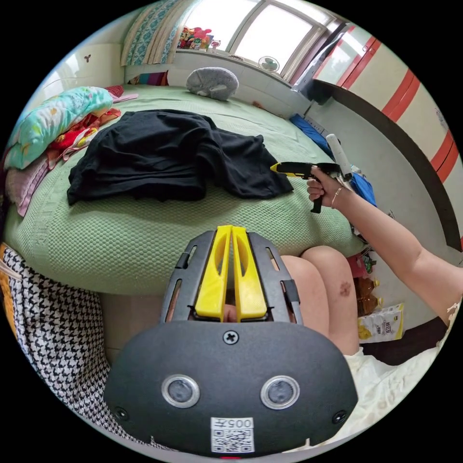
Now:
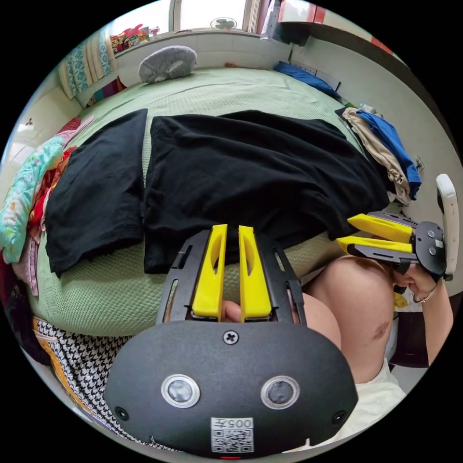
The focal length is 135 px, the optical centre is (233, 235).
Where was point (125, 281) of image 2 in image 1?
[170, 226]
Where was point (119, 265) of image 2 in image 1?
[168, 211]
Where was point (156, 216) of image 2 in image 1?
[214, 189]
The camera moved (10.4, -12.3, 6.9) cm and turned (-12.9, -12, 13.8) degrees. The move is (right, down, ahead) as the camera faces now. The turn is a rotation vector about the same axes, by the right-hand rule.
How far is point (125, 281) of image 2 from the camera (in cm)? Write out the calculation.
Match in image 1: (170, 226)
Lens distortion: too large to triangulate
Depth by eye ≈ 17.0 cm
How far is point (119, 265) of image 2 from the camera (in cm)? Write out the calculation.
Match in image 1: (168, 211)
Lens distortion: too large to triangulate
Depth by eye ≈ 17.3 cm
